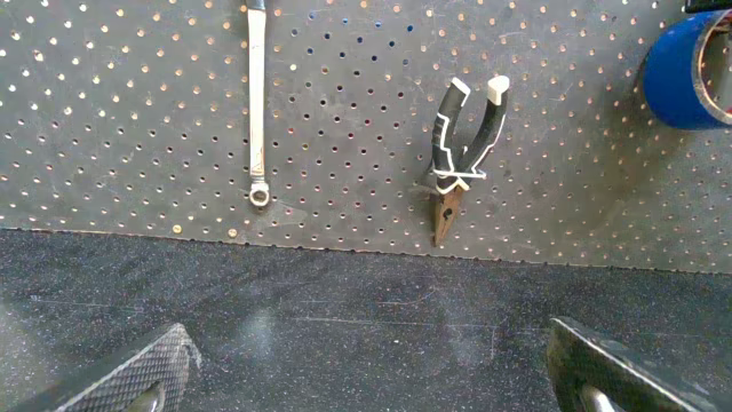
The distance from the camera to the slim steel wrench located at (257,103) comes out to 12.0 inches.
Relative to the camera, the spot at (332,330) sits at a depth of 11.4 inches.
The z-distance from the camera to the spot at (485,65) is 11.9 inches.
Between the slim steel wrench located at (257,103) and the spot at (397,101), the distance is 4.6 inches.
The photo places the spot at (146,321) at a depth of 10.8 inches.
